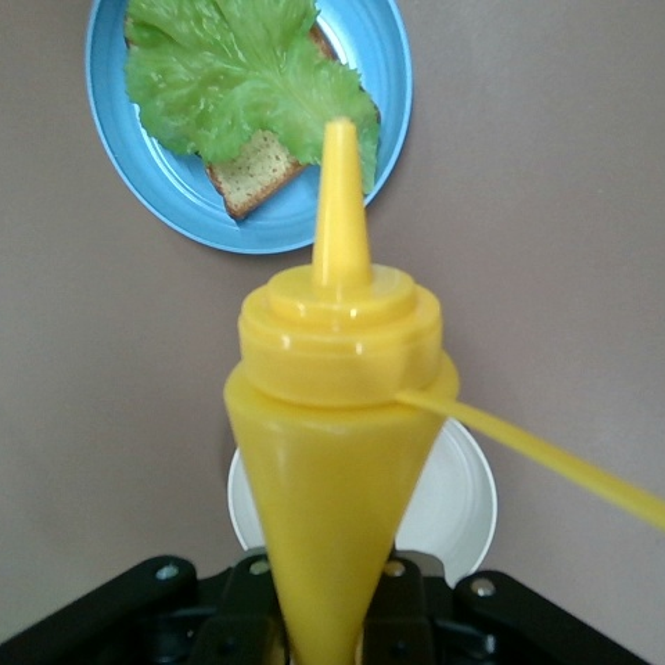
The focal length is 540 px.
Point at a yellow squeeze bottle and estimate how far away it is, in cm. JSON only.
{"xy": [341, 333], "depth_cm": 8.8}
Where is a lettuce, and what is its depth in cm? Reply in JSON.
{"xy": [218, 69], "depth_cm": 29.9}
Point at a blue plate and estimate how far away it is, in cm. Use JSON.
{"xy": [366, 33], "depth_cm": 31.2}
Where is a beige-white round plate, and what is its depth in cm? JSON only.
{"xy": [449, 522], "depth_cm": 41.6}
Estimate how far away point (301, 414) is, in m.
0.089
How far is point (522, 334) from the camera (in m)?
0.376
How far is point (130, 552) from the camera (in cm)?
44.3
